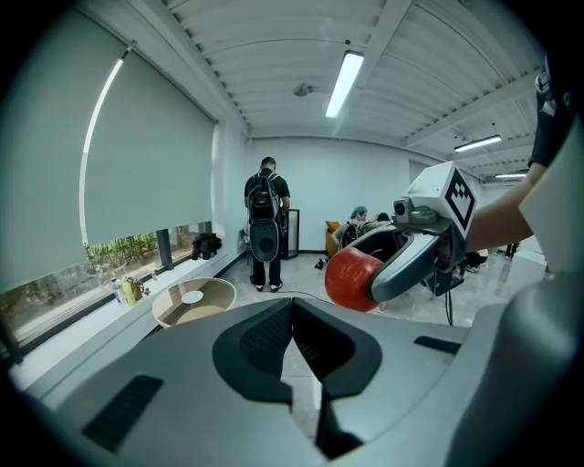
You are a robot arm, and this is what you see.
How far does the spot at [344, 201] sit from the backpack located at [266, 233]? roughly 7.8 feet
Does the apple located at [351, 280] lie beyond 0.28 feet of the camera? yes
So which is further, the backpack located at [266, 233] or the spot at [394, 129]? the spot at [394, 129]
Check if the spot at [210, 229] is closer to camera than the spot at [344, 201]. yes
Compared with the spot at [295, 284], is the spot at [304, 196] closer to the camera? no
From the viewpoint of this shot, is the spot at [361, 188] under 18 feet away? yes
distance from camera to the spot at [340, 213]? roughly 10.7 feet
